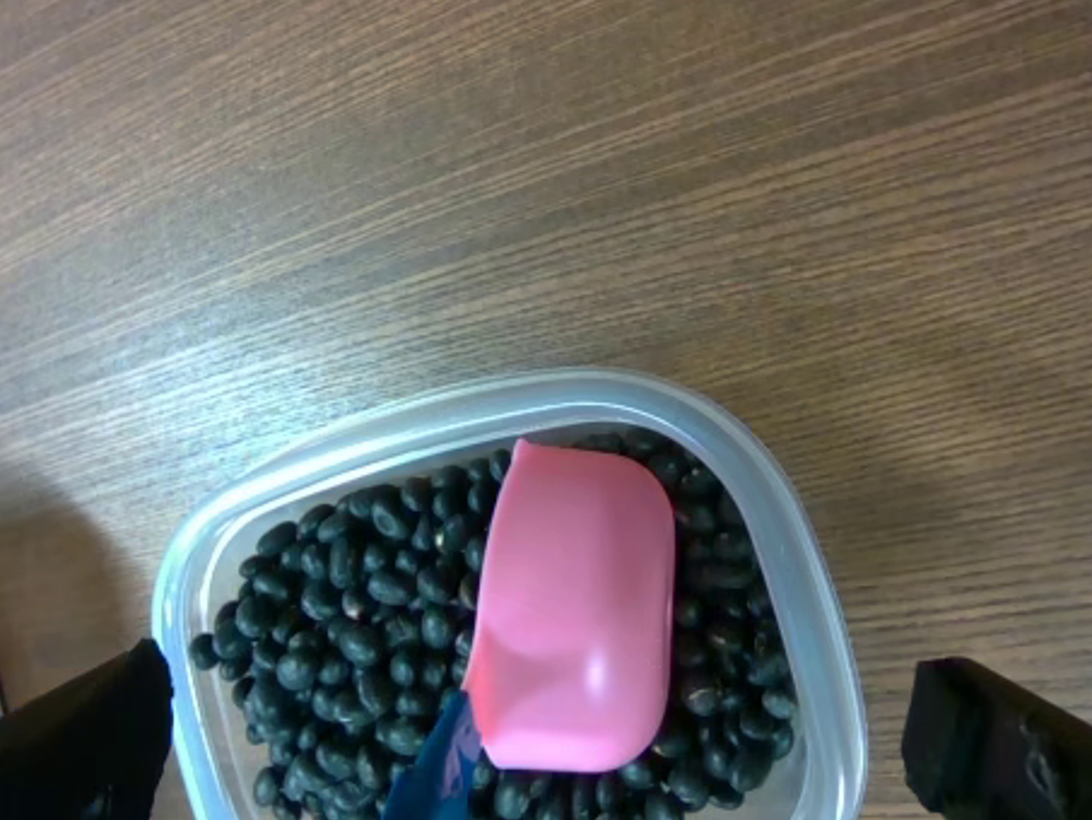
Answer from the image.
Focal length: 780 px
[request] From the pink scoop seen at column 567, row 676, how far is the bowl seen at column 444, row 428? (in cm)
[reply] 5.9 cm
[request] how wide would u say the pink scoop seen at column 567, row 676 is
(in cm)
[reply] I'd put it at 4.1 cm.
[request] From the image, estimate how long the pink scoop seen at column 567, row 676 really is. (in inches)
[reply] Around 2.6 in long.
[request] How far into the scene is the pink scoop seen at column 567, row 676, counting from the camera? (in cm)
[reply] 15.6 cm from the camera.
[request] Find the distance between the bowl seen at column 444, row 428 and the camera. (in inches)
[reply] Depth: 6.8 in.
